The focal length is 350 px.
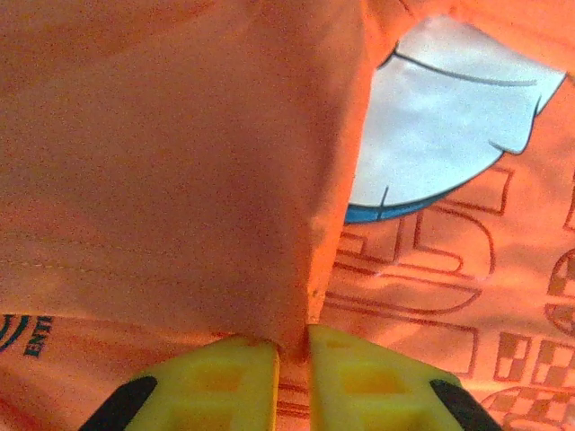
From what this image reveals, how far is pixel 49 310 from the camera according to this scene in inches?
3.69

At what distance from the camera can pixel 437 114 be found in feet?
0.343

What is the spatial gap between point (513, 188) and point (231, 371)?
100 mm

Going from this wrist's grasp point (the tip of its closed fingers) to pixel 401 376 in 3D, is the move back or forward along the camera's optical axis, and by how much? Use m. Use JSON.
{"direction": "back", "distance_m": 0.027}

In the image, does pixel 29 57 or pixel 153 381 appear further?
pixel 29 57

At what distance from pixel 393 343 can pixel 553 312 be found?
0.055 m

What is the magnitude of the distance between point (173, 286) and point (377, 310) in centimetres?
6.1

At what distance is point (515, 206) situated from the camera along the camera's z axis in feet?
0.360

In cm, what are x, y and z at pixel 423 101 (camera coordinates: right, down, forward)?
(4.1, -3.4, 10.4)

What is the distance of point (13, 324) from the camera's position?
3.75 inches

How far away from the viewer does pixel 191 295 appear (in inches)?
3.83

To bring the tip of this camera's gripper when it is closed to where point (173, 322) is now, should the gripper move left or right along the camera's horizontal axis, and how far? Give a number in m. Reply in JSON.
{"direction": "left", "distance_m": 0.033}

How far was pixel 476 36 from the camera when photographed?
0.104 meters

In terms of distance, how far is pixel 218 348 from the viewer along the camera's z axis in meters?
0.075

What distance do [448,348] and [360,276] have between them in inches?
1.52

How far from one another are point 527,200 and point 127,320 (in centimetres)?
12.6

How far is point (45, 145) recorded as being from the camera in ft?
0.310

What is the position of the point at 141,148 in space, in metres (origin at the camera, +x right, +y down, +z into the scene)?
(-0.041, -0.018, 0.097)

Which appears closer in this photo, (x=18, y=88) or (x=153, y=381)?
(x=153, y=381)

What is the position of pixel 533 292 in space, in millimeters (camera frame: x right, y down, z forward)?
(80, 25, 113)

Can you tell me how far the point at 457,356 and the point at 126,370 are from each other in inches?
4.01

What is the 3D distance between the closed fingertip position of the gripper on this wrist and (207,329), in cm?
2.4

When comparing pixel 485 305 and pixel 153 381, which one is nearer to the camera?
pixel 153 381

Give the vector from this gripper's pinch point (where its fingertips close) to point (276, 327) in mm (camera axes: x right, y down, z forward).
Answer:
(-4, -4, 1)

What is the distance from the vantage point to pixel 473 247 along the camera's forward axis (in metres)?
0.109
